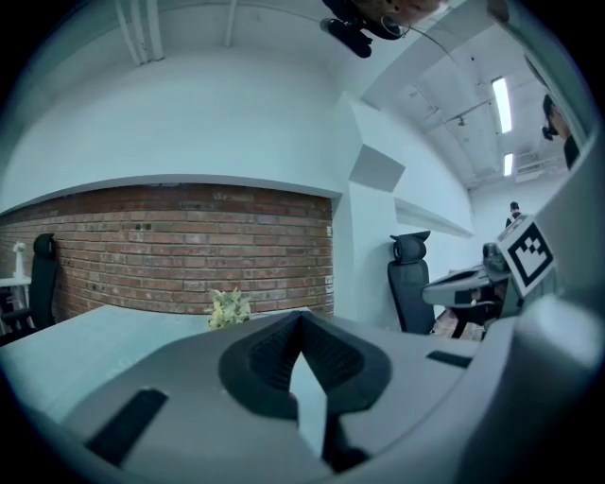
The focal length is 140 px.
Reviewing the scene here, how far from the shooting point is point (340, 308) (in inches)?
31.13

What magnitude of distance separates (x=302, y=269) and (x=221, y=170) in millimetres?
655

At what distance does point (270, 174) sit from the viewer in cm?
64.8

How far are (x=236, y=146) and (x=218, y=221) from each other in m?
0.394

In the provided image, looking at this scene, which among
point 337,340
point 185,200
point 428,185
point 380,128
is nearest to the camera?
point 337,340

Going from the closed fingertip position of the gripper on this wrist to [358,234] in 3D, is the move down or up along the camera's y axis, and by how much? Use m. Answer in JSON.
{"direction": "up", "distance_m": 0.087}

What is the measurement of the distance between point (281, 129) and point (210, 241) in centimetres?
73.4

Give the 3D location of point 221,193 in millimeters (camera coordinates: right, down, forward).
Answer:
(-429, -256, 680)

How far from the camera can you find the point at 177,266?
0.567 metres

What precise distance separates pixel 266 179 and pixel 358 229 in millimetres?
540

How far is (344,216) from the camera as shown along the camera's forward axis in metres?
0.791

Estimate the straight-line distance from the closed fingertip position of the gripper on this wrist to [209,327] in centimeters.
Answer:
53.6

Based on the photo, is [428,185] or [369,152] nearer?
[369,152]

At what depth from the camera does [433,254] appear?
4.727 feet

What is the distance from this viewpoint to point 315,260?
838 mm

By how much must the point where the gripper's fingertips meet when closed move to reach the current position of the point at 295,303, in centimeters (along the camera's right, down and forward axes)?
(-4.7, 30.1, 65.6)

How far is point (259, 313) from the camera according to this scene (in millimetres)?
684

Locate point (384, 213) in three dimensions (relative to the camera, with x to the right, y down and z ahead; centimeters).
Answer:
(52.2, -17.9, 82.7)

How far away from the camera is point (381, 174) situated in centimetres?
76.6

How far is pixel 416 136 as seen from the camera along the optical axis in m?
1.467

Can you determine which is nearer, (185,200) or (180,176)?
(180,176)

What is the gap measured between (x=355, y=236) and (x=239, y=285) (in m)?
0.651

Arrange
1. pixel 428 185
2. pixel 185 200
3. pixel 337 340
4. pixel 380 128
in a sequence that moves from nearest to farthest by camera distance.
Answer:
1. pixel 337 340
2. pixel 185 200
3. pixel 380 128
4. pixel 428 185

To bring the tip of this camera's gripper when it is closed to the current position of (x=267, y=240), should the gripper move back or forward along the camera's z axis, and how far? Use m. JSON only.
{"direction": "forward", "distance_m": 0.640}

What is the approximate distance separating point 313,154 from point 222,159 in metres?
0.491

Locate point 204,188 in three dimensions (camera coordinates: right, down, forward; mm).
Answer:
(-518, -281, 647)

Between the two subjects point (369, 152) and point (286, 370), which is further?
point (369, 152)
